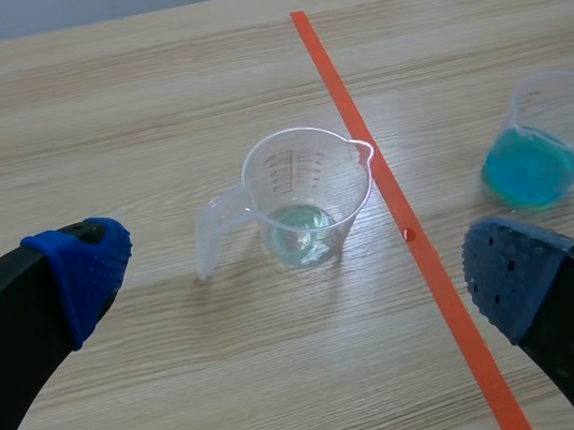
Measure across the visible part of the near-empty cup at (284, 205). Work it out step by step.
Real size ≈ 11.1 cm
Opposite edges: (277, 132), (291, 266)
Size in pixels = √((291 - 277)² + (266 - 132)²) = 135 px
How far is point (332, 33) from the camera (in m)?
0.53
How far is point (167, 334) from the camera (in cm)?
33.6
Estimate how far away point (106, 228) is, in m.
0.10
